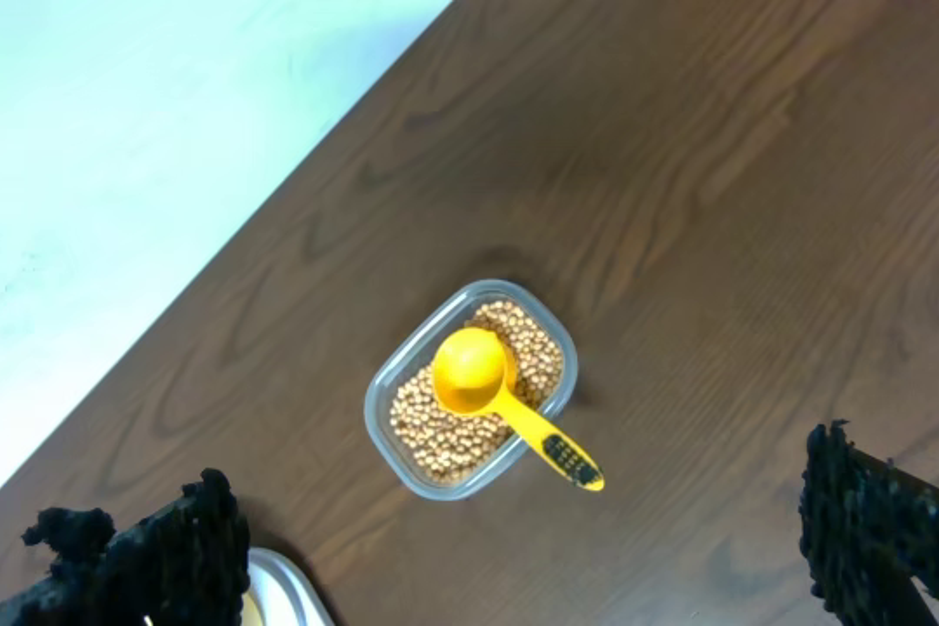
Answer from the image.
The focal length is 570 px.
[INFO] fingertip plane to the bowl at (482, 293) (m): 0.325
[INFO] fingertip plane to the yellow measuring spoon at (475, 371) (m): 0.300
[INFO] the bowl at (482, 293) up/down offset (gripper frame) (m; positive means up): -0.096
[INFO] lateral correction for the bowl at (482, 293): left
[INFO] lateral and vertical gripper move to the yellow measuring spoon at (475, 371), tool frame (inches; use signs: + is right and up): -0.9, -5.9
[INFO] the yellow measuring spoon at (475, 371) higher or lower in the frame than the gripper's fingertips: higher
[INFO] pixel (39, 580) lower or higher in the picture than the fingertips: lower
